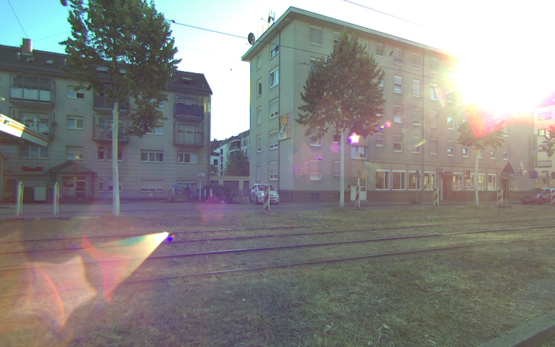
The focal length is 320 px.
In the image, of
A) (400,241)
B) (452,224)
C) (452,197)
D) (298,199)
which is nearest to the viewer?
(400,241)

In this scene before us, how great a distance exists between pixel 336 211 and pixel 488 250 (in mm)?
7726

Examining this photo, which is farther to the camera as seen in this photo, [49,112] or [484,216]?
[49,112]

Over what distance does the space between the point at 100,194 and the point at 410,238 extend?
29943 millimetres

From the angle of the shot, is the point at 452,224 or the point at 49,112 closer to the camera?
the point at 452,224

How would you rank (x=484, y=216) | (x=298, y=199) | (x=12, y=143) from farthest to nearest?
(x=12, y=143)
(x=298, y=199)
(x=484, y=216)

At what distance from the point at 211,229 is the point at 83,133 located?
2929 cm

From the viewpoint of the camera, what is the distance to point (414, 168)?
28032mm

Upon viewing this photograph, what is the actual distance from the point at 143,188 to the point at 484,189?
123ft

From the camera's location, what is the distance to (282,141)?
26.9 meters

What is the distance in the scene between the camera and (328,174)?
2692 cm

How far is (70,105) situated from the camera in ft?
104

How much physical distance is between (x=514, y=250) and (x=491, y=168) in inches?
1451

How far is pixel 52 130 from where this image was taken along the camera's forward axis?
102 feet

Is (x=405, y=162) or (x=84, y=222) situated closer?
(x=84, y=222)

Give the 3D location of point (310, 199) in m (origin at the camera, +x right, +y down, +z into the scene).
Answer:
(2.66, 2.04, 25.90)

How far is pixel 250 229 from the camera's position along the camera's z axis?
31.5ft

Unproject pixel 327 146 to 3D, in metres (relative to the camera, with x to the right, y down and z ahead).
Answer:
(4.24, -2.23, 26.88)

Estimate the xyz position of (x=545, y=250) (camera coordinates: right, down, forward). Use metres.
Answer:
(5.63, 1.55, 6.69)

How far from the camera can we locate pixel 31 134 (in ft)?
80.2

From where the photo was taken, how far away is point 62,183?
32241 mm

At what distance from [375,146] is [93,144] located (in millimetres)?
27876

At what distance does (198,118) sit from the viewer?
120ft
